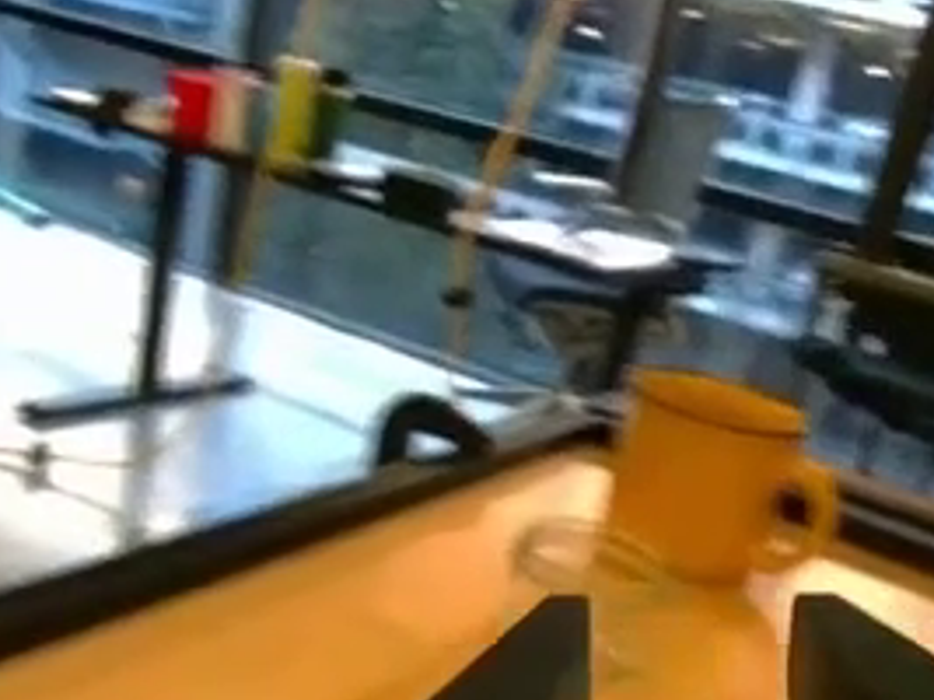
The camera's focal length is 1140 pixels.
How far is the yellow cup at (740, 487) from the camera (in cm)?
64.3
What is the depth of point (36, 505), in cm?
248.3
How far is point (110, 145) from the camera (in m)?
4.586
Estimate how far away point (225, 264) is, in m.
4.075
